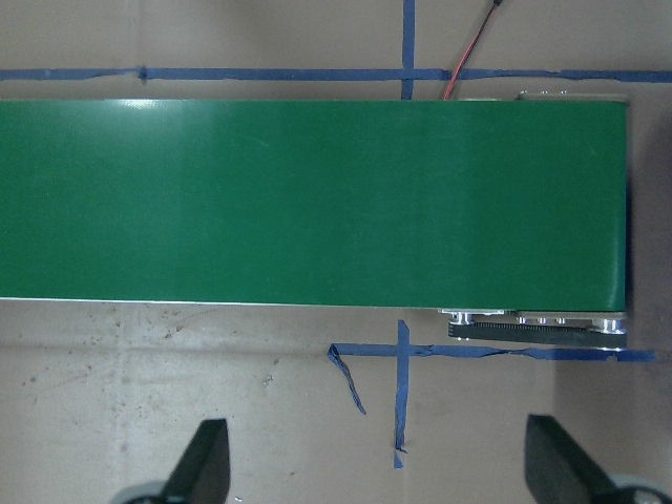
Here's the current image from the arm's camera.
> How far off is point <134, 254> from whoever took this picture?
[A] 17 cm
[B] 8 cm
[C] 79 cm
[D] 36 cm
[D]
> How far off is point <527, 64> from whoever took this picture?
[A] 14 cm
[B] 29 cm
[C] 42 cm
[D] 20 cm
[C]
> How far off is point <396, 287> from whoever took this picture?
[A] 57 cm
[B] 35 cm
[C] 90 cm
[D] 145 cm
[B]
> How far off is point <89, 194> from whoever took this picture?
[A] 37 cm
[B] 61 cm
[A]
